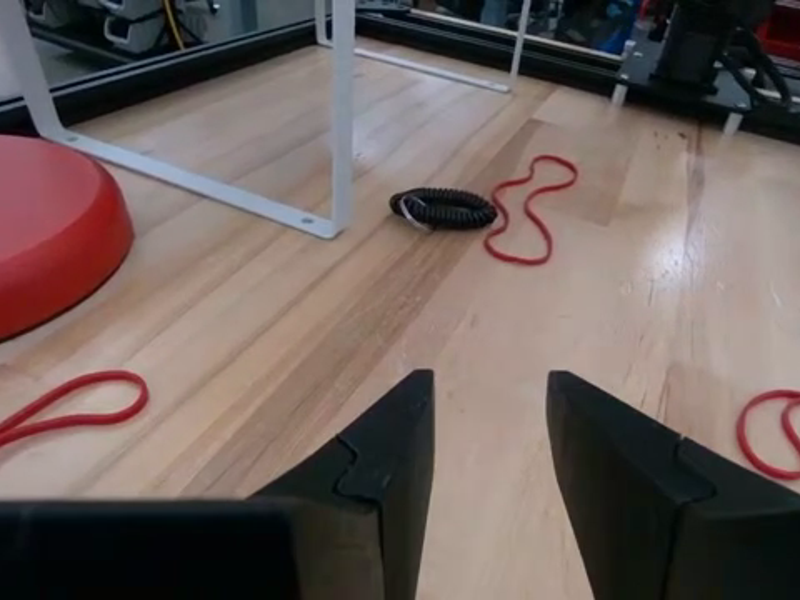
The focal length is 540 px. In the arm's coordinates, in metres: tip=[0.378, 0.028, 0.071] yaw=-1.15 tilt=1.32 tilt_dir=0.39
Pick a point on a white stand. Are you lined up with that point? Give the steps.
White stand: pixel (224, 192)
Spot straight below the gripper: (451, 590)
Error right in the picture: about -0.131 m
Error up in the picture: about 0.205 m
Picture right, in the arm's axes = (cos(yaw), sin(yaw)) = (cos(-1.15), sin(-1.15)) = (0.408, -0.913)
Picture up, in the arm's axes = (-sin(yaw), cos(yaw)) = (0.913, 0.408)
Move = error right * picture right + error up * picture up = -0.131 * (0.408, -0.913) + 0.205 * (0.913, 0.408) = (0.134, 0.203) m
New position = tip + move = (0.378, 0.028) + (0.134, 0.203) = (0.512, 0.231) m
Distance to move = sqrt(0.134^2 + 0.203^2) = 0.243 m
Lined up (within 0.02 m)? 0.243 >= 0.02, so no
